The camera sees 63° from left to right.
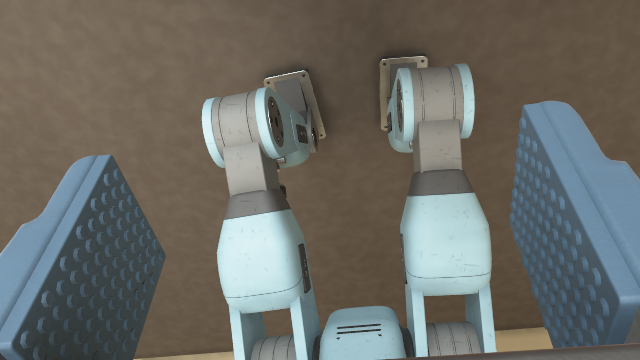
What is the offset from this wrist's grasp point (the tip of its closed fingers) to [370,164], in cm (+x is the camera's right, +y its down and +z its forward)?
(15.5, -5.0, 146.9)

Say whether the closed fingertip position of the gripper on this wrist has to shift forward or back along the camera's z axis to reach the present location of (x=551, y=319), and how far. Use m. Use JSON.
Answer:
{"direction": "back", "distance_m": 0.023}

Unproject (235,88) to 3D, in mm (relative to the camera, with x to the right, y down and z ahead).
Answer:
(-232, -251, 1428)

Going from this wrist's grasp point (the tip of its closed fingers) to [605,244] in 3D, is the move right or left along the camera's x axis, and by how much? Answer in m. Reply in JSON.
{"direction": "right", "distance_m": 0.045}

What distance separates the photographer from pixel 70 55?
136.9 centimetres

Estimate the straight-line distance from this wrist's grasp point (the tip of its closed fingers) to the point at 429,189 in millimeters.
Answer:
738

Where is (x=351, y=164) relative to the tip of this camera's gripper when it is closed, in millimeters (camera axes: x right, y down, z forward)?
(97, -50, 1470)

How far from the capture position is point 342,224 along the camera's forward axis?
1.78 metres

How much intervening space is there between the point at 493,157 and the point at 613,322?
5.170 ft

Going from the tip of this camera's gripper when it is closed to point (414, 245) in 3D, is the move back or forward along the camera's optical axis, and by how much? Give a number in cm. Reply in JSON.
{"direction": "forward", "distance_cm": 69.5}

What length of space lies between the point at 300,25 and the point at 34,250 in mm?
1269

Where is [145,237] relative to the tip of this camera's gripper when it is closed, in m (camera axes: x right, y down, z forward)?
(-0.046, 0.013, 0.004)

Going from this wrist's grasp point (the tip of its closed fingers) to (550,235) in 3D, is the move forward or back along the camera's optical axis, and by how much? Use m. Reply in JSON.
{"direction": "back", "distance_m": 0.030}

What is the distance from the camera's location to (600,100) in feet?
4.72

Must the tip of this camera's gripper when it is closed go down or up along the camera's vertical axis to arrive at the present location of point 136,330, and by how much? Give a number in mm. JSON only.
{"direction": "down", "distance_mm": 34}

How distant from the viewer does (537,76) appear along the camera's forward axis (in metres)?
1.39

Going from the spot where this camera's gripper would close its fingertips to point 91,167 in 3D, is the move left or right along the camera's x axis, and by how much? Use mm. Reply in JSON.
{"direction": "left", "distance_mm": 53}

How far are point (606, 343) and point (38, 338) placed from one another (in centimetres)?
9.6

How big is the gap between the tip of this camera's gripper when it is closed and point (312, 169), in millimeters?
1486

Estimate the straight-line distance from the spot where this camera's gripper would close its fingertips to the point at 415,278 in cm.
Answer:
73.7
